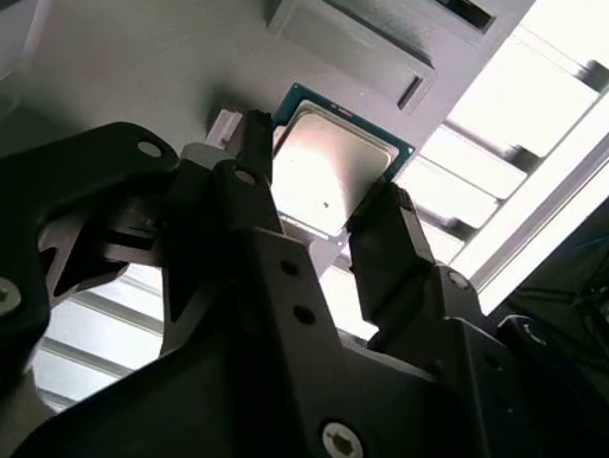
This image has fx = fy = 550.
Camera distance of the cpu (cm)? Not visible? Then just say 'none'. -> It's 15.0 centimeters away.
